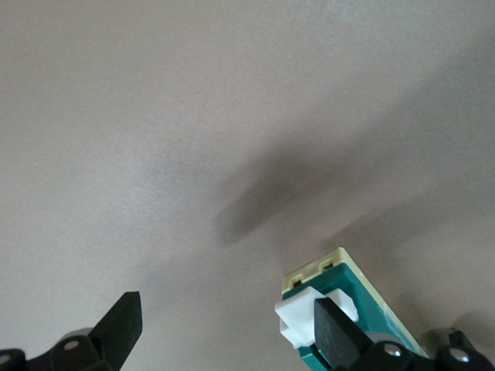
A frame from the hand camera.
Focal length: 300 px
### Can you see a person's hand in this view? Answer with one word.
No

### Say whether the arm needs to shift left or right to align with the spot at (298, 317).
right

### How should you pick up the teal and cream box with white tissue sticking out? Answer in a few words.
Gently, by its sides, without crushing it

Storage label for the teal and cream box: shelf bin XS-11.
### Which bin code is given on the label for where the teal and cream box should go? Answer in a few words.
Bin XS-11

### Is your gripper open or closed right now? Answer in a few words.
It is open

